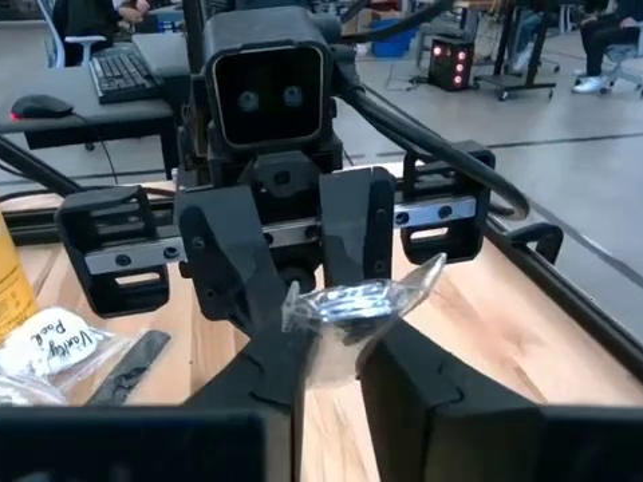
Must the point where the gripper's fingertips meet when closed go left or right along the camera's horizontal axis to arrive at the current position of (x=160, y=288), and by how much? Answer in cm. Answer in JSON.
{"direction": "left", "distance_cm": 7.9}

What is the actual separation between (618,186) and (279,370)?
3.38 m

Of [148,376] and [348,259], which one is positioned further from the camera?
[148,376]

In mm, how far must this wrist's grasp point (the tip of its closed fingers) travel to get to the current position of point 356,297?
28

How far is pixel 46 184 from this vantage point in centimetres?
54.1

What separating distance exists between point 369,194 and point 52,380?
35.5cm

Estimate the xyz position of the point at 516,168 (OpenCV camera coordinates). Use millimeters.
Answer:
(1331, -501, 3083)

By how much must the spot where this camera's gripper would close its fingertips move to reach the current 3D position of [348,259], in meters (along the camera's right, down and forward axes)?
(0.007, -0.013, 0.045)

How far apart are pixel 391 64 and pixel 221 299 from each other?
594.7 centimetres

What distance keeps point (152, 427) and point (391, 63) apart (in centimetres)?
613.7

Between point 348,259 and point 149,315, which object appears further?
point 149,315

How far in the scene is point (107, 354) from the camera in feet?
1.34

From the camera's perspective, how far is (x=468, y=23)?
4.98 meters

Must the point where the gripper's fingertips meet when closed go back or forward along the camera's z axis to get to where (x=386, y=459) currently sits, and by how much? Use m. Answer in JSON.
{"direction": "back", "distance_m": 0.027}

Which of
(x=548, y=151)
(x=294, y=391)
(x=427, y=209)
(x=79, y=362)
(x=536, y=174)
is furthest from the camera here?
(x=548, y=151)

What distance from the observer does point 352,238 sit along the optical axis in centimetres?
16.1

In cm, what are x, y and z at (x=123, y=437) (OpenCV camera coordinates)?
(-1.6, 1.6, 3.4)

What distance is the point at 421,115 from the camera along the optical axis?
3.99 meters

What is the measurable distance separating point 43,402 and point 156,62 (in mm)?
875

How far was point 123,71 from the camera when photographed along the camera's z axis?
1074mm

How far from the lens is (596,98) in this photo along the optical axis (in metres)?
4.54

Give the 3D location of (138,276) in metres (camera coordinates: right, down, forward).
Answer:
(-0.086, 0.017, 0.199)

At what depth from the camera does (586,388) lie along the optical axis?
0.41 meters

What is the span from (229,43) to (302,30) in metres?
0.03

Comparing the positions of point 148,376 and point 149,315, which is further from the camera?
point 149,315

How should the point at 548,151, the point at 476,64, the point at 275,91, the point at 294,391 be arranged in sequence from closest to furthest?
the point at 294,391 → the point at 275,91 → the point at 548,151 → the point at 476,64

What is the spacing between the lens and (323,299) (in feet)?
0.28
